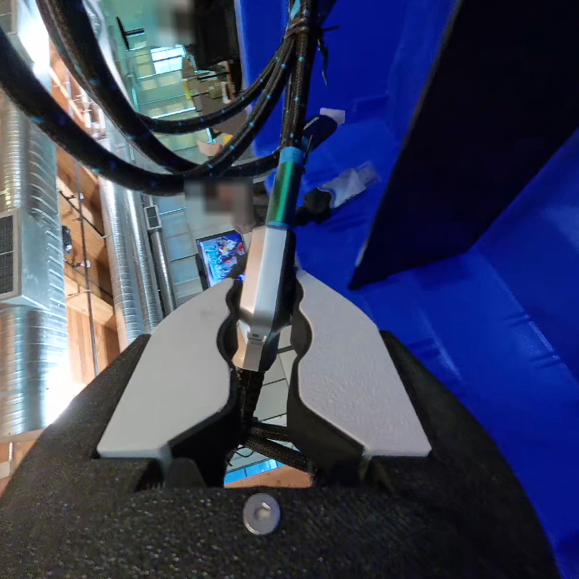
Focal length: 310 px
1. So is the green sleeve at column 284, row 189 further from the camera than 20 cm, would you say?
No
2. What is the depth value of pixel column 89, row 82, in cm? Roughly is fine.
That's 7 cm.
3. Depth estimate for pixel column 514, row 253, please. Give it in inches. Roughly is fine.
Somewhere near 7 in.
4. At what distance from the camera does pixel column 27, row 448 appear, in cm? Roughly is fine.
Maybe 213 cm.
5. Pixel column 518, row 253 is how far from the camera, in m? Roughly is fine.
Its depth is about 0.17 m.
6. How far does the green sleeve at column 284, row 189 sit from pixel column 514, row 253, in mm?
They're about 128 mm apart.
